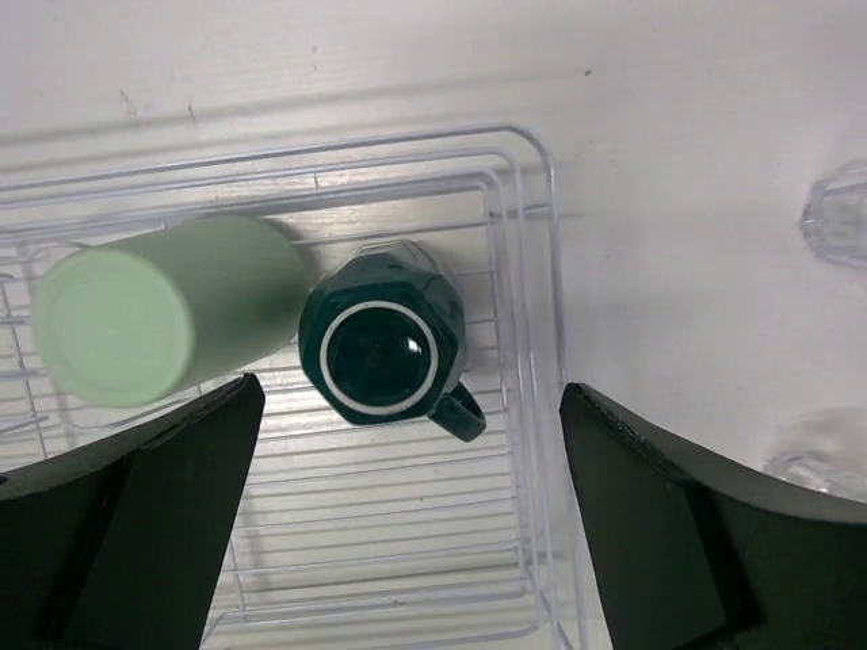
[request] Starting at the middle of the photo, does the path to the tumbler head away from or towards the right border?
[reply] Away from.
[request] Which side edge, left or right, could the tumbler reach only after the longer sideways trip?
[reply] Right.
